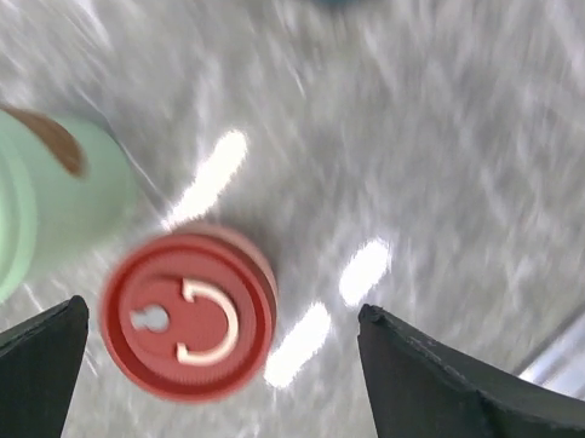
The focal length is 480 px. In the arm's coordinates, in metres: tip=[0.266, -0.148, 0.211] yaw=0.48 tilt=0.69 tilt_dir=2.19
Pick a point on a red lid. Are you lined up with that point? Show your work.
Red lid: at (189, 307)
Where the gripper would land, going straight down: (267, 226)
Error right in the picture: about -0.044 m
Error up in the picture: about -0.046 m
Picture right, in the arm's axes = (cos(yaw), sin(yaw)) = (cos(0.48), sin(0.48)) = (0.887, 0.462)
Picture up, in the arm's axes = (-sin(yaw), cos(yaw)) = (-0.462, 0.887)
Move = error right * picture right + error up * picture up = -0.044 * (0.887, 0.462) + (-0.046) * (-0.462, 0.887) = (-0.018, -0.061) m
Goal = tip + move = (0.266, -0.148) + (-0.018, -0.061) = (0.248, -0.209) m
Distance to move = sqrt((-0.018)^2 + (-0.061)^2) = 0.064 m
Lined up (within 0.02 m)? 0.064 >= 0.02, so no
